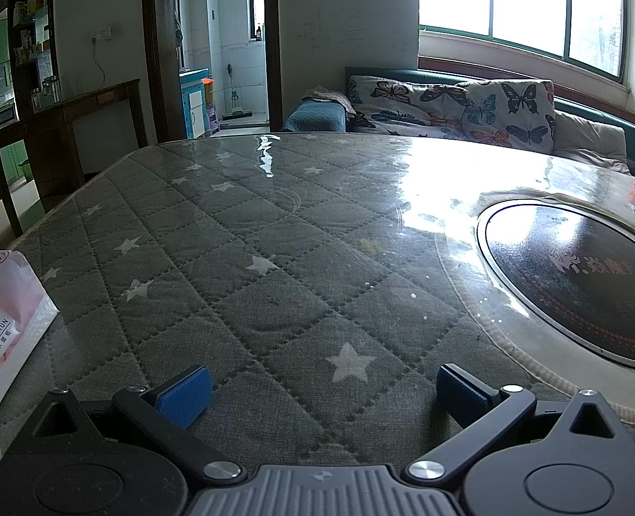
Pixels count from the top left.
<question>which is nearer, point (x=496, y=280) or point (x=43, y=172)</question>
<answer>point (x=496, y=280)</answer>
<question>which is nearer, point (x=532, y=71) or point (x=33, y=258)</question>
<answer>point (x=33, y=258)</answer>
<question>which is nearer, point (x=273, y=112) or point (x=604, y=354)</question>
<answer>point (x=604, y=354)</answer>
